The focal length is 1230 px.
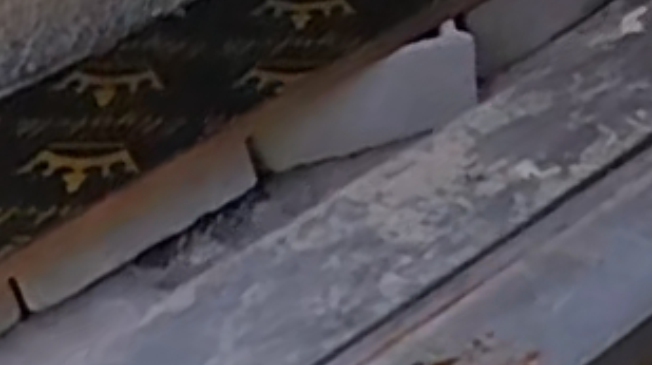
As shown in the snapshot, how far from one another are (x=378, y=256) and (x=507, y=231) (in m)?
0.079

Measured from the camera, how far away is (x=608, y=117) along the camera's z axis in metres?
0.805

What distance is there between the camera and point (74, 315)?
187.0cm

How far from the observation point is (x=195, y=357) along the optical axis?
0.707 metres

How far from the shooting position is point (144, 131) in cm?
181.8

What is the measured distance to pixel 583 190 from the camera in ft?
2.470

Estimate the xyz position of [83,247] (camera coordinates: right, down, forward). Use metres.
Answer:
(-0.343, 0.092, 1.835)

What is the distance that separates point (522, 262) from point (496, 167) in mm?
81

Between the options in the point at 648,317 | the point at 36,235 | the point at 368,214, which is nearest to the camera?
the point at 648,317

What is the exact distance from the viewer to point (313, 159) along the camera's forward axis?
202.0 cm

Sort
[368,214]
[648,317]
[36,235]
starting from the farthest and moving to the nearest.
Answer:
1. [36,235]
2. [368,214]
3. [648,317]

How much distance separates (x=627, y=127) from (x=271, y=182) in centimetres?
123.1

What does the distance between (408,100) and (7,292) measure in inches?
26.14

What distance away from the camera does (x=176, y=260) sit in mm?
1925

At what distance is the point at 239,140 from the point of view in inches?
74.14

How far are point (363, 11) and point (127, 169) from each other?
0.445m

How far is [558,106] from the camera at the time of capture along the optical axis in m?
0.817

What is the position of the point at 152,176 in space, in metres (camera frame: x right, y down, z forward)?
(-0.245, -0.011, 1.823)

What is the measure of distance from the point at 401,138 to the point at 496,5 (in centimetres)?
27.3

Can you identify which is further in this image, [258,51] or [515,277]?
[258,51]

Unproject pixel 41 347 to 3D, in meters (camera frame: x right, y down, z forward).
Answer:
(-0.403, 0.234, 1.857)

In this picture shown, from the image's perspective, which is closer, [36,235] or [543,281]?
[543,281]
